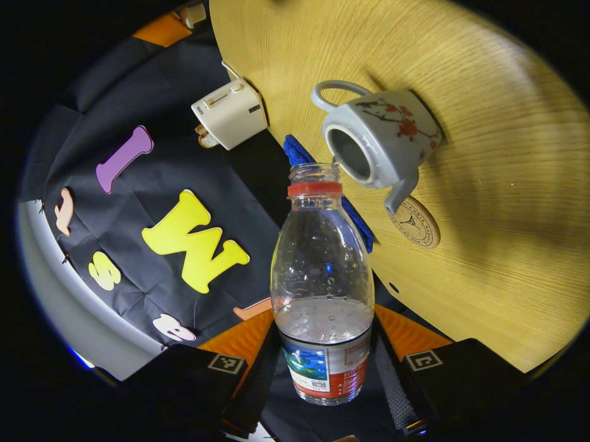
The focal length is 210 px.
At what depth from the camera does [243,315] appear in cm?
70.0

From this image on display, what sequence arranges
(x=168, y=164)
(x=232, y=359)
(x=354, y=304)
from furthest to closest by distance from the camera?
(x=168, y=164) → (x=354, y=304) → (x=232, y=359)

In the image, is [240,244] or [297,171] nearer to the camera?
[297,171]

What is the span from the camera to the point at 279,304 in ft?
0.330

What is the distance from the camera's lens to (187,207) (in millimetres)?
615

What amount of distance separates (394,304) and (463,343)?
85.1 cm

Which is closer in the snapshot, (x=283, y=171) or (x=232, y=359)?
(x=232, y=359)

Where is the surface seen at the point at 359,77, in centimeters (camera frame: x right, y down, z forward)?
(5.4, -15.8, 13.9)

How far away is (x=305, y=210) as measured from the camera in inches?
3.99

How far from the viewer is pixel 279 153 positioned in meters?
0.620

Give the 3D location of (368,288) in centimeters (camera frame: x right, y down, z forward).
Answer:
(3.9, 4.2, 9.8)

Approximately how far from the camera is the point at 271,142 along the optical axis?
0.617 m

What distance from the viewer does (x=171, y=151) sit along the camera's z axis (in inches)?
22.65

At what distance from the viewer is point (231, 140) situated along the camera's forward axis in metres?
0.485

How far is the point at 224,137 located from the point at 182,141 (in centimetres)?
26.9

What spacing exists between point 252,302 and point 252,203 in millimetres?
416

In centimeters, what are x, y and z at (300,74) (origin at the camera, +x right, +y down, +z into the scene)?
(-0.4, -24.2, 22.0)

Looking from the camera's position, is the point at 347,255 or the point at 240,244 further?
the point at 240,244

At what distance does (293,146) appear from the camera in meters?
0.458

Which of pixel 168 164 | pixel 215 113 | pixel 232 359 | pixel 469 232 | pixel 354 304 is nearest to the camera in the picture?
pixel 232 359

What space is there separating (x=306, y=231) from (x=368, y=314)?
6.3cm

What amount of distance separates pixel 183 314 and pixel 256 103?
2.990 feet

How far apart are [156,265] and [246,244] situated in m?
0.408
